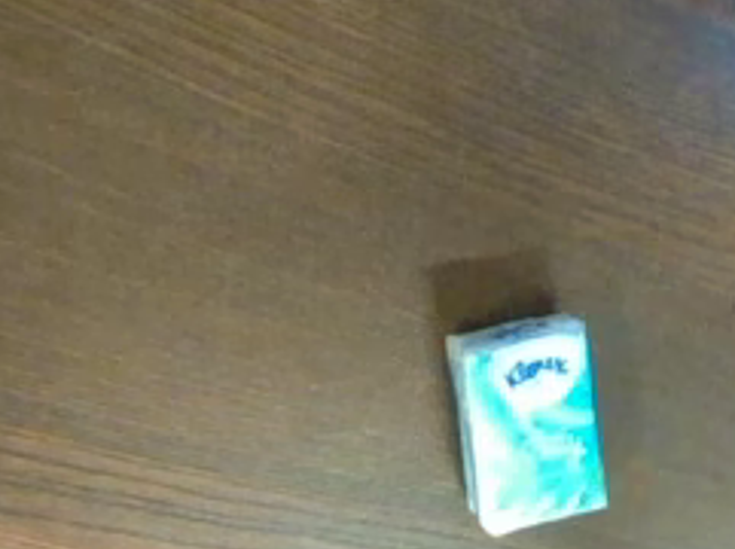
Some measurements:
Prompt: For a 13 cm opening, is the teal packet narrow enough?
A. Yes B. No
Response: A.

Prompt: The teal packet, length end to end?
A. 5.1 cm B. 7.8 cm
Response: B.

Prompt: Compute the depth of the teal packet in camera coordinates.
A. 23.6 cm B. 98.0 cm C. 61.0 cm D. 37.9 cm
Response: D.

